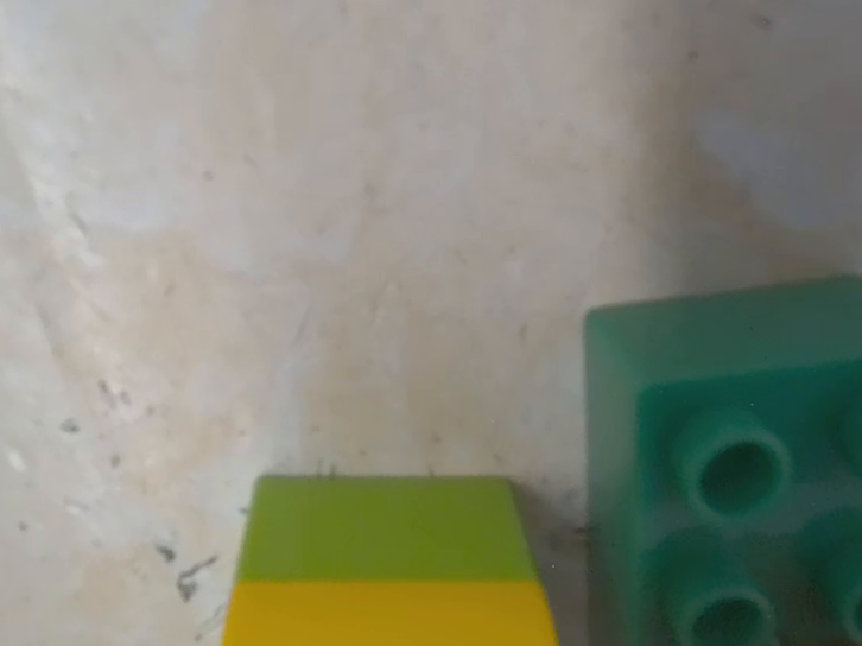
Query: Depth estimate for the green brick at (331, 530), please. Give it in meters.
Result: 0.084 m
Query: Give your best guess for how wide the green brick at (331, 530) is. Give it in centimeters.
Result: 1.1 cm
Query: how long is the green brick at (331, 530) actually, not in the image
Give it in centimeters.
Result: 2.9 cm
